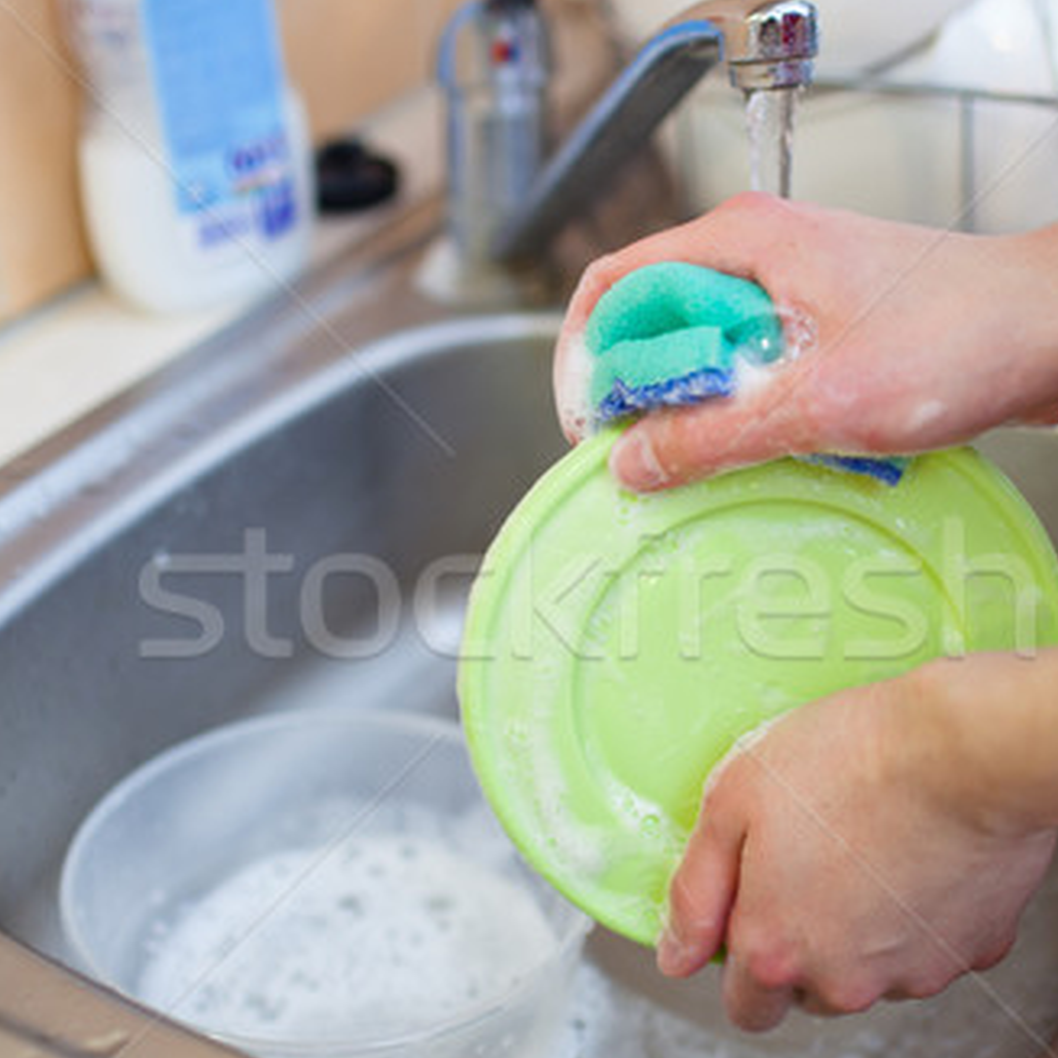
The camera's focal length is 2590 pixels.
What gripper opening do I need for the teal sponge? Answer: 60 mm
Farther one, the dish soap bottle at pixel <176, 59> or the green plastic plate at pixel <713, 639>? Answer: The dish soap bottle is farther.
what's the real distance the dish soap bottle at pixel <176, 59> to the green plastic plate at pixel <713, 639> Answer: Looks like 362 mm.
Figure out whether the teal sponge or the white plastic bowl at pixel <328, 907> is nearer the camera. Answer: Going with the teal sponge.
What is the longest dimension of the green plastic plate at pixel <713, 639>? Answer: I make the green plastic plate at pixel <713, 639> about 192 mm.
